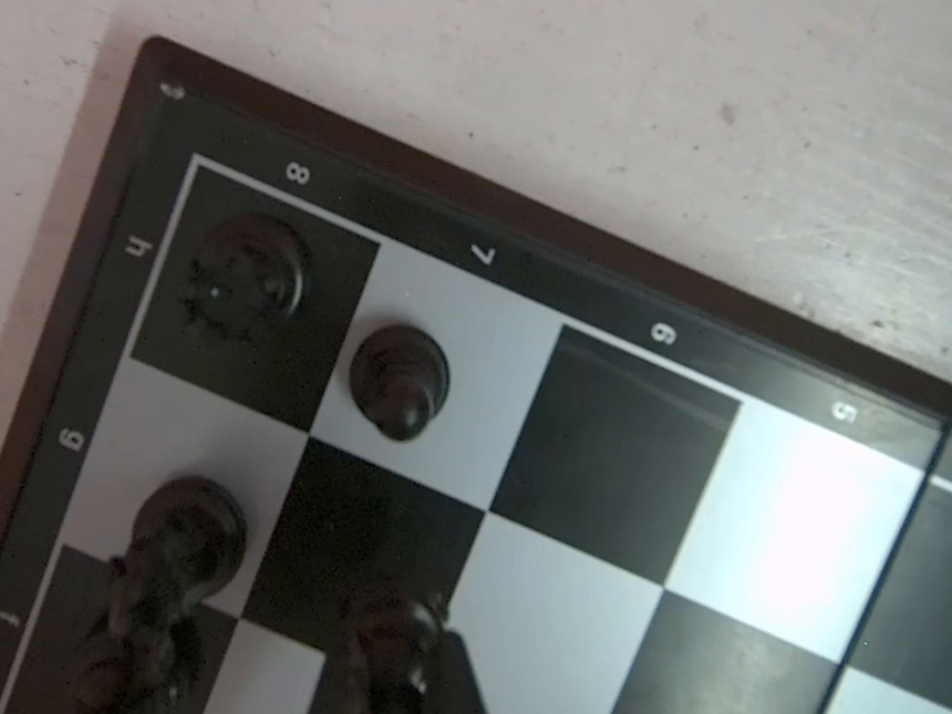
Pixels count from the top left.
Query: From this photo, how wide is the black pawn at pixel <400, 365> (cm)?
Result: 1.5 cm
Query: What's the distance to the board at pixel <894, 674> from the camera position (cm)?
Result: 12.4 cm
